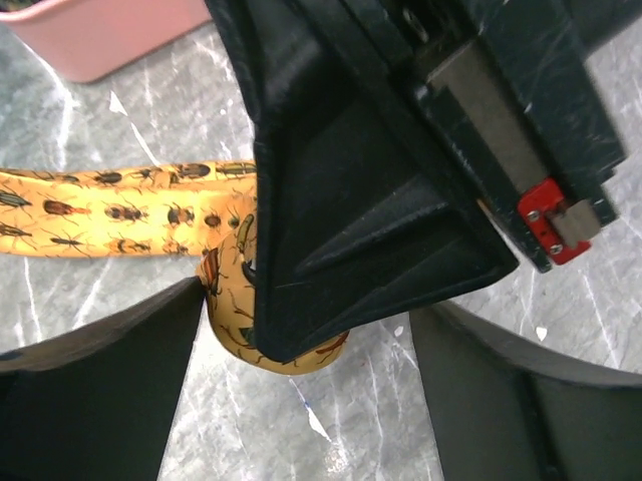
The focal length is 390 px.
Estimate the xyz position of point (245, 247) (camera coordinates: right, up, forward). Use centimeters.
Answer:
(-2.5, -0.1, 13.1)

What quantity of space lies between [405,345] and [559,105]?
24.7cm

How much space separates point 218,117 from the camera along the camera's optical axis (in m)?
0.33

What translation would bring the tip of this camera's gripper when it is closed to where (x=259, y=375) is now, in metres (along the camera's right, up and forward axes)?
(-0.037, -0.077, 0.131)

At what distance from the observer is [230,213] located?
27.5cm

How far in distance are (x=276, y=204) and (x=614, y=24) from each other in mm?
73

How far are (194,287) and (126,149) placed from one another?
0.749 feet

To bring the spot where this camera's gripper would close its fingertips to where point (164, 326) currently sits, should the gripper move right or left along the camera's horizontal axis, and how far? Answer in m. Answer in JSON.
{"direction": "left", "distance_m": 0.040}

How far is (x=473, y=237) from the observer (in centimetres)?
9.2

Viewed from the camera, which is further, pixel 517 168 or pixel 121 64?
pixel 121 64

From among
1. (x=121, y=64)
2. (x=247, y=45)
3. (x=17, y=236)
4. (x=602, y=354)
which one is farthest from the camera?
(x=121, y=64)

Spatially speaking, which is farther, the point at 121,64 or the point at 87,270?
the point at 121,64

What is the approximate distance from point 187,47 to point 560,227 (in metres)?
0.36

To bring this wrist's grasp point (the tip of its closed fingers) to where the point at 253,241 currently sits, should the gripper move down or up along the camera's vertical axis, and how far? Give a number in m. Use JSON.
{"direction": "up", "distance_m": 0.018}

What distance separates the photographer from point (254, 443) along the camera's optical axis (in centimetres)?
27.0

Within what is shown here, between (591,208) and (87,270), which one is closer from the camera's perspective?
(591,208)

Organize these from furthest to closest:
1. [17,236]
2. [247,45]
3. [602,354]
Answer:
1. [602,354]
2. [17,236]
3. [247,45]

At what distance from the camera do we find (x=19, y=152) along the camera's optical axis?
0.32m

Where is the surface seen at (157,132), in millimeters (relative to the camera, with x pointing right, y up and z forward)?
(-134, 91, 323)

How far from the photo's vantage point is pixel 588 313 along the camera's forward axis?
0.965 feet

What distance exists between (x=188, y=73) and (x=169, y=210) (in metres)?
0.14

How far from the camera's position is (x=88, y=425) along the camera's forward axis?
0.258 feet

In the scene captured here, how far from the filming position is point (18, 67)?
0.34 metres

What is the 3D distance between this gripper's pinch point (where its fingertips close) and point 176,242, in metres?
0.16

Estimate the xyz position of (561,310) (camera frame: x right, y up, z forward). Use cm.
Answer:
(18.3, -5.1, 29.4)

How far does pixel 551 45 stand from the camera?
56 millimetres

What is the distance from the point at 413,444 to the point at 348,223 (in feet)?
0.76
